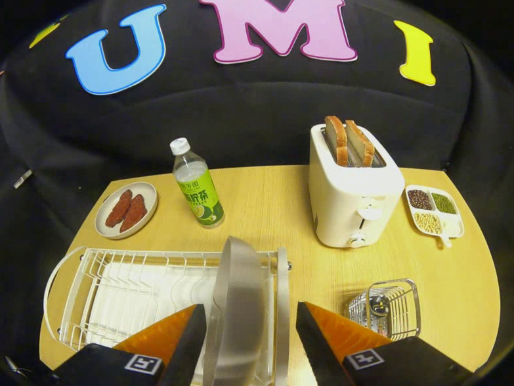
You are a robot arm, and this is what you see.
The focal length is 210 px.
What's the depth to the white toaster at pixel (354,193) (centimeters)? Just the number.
25.6
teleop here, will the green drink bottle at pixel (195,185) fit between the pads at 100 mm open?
yes
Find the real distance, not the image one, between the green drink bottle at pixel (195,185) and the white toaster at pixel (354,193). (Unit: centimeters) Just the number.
24.6
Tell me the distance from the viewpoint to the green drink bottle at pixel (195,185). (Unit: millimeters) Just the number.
347
